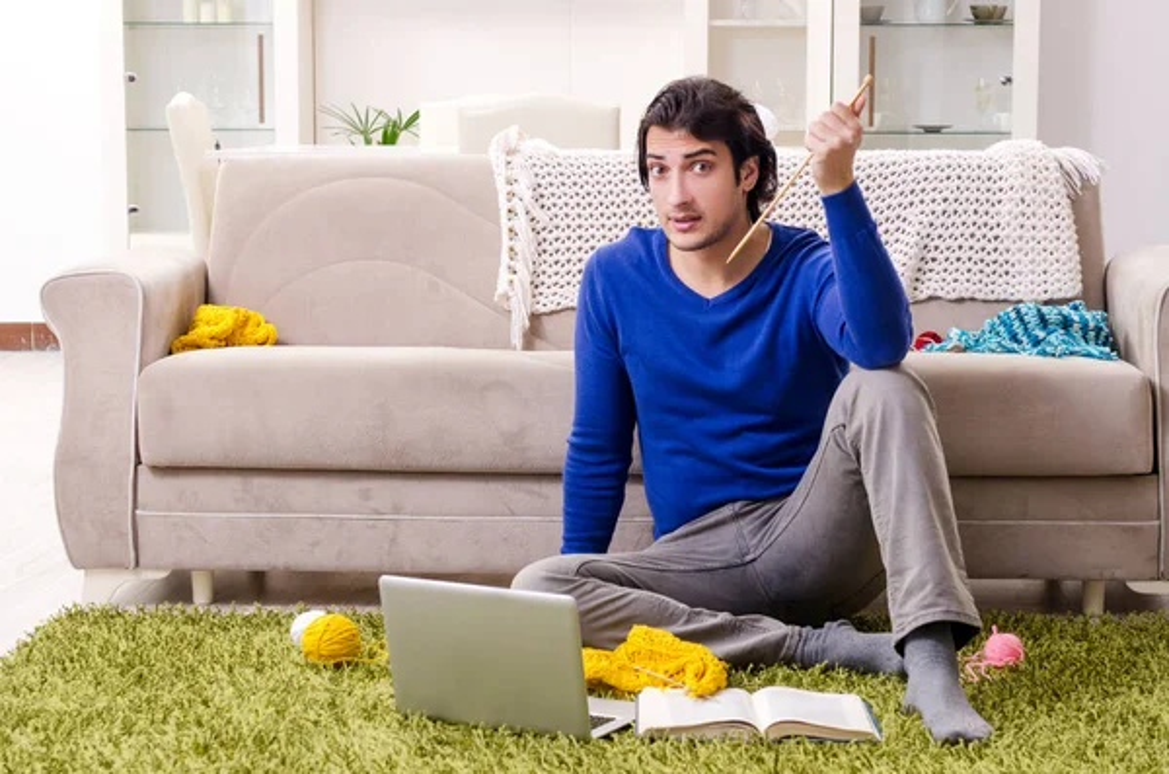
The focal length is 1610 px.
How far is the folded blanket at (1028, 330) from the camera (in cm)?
277.3
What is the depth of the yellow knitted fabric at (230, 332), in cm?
289.8
